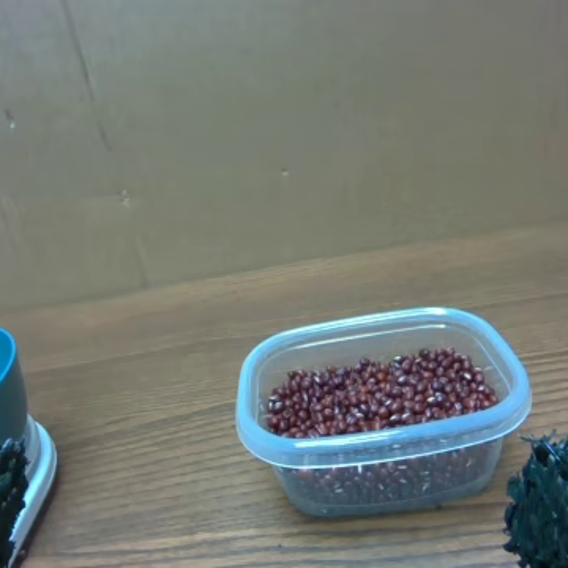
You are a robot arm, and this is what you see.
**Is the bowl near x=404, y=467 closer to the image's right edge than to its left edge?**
yes

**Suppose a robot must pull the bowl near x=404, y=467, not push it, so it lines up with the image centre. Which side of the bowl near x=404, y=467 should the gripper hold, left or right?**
left

